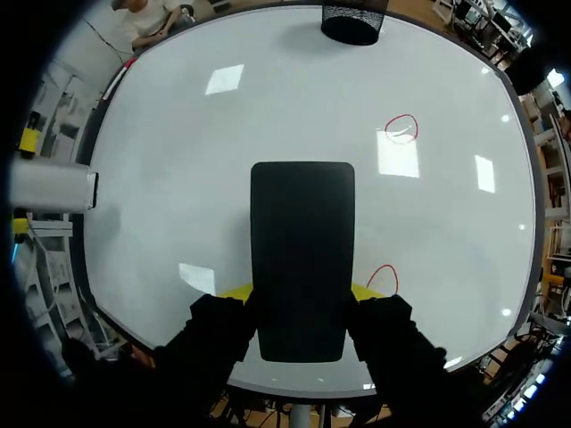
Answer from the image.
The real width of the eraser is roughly 4.8 cm.
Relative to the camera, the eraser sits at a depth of 8.6 cm.
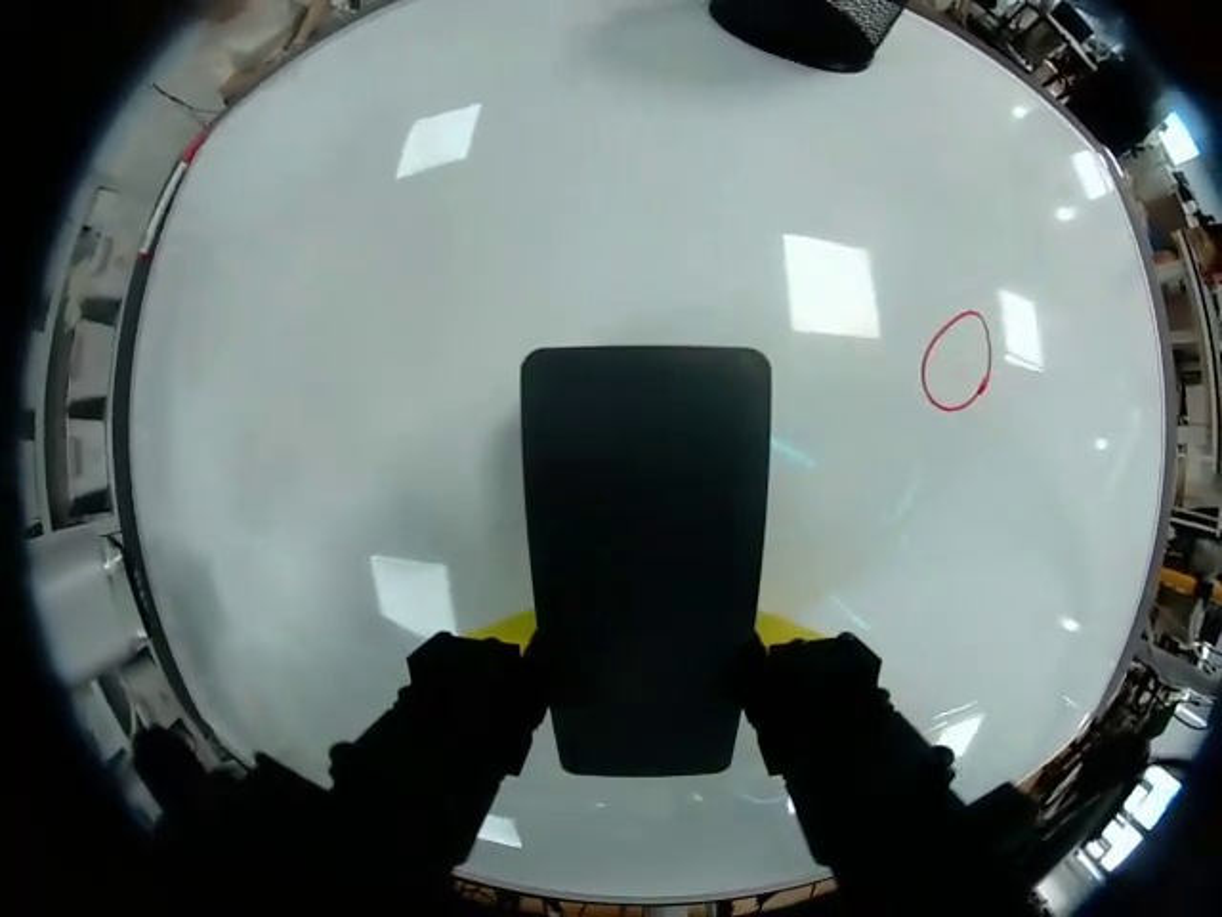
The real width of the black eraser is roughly 4.9 cm.
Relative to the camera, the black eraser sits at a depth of 8.0 cm.
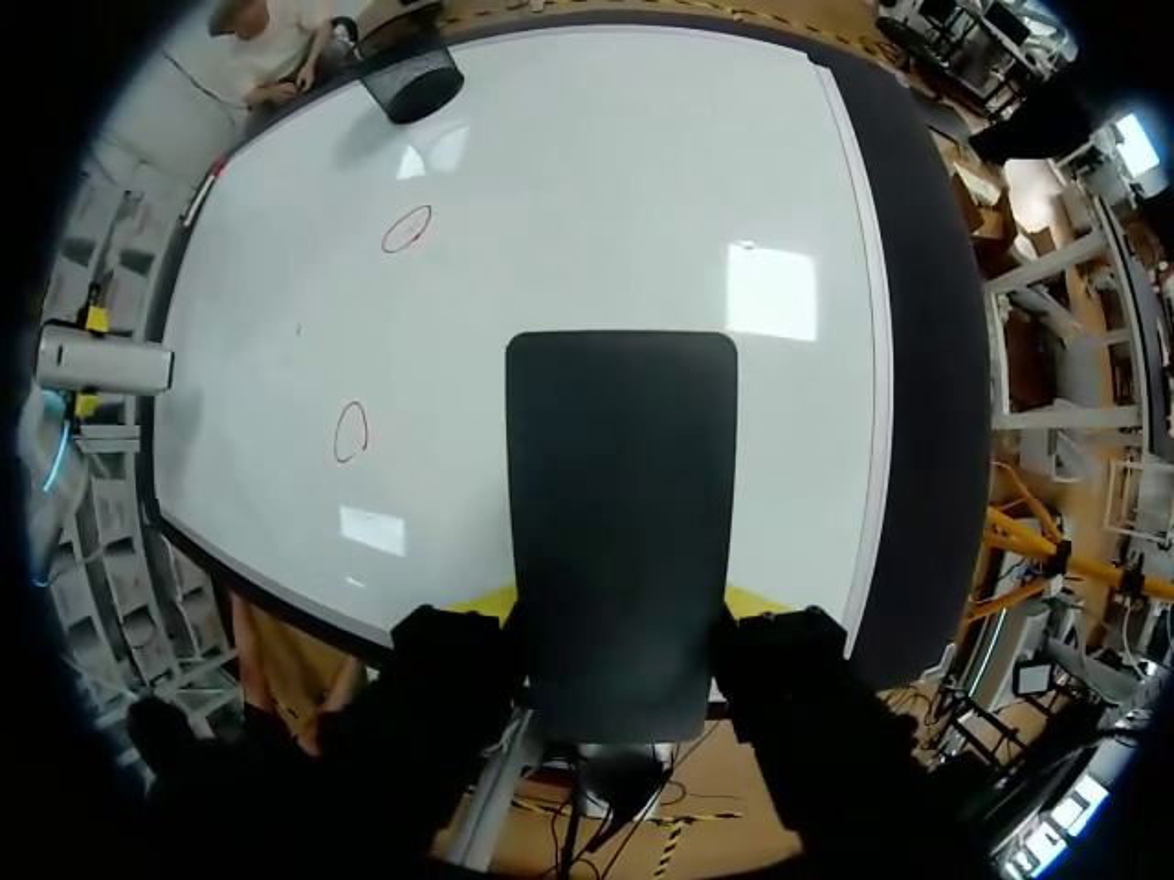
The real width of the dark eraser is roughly 4.9 cm.
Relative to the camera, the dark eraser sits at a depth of 8.3 cm.
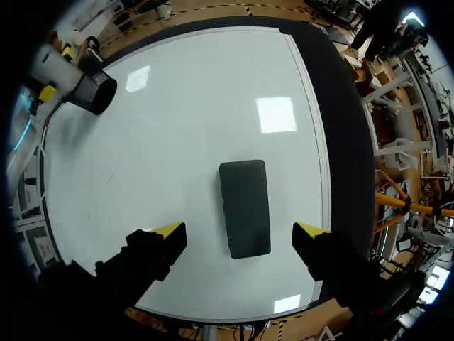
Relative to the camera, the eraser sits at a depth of 14.8 cm.
